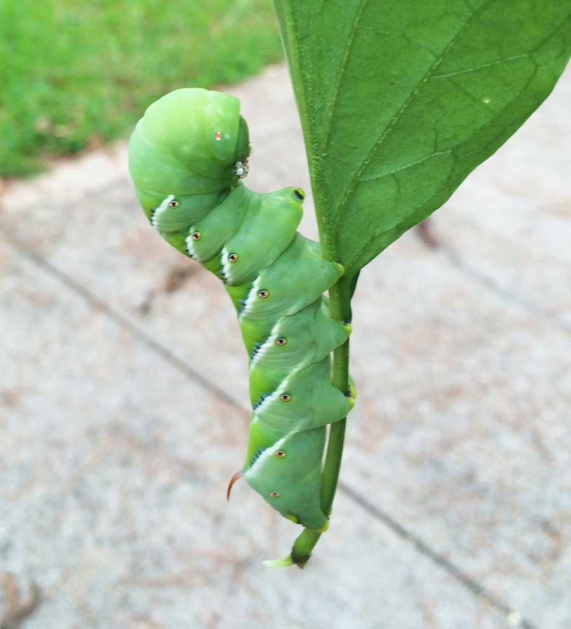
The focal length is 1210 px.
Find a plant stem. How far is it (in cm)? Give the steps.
Position in the image: (337, 428)
Opposite edges: (304, 565), (349, 278)
Apparent span = √((349 - 304)² + (565 - 278)²) = 291 px
Physical span ≈ 4.0 cm
Depth = focal length · physical span / apparent span = 1210 · 4.0 / 291 = 16.6 cm
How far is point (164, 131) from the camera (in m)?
0.16
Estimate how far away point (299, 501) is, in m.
0.18
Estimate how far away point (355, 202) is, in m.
0.15
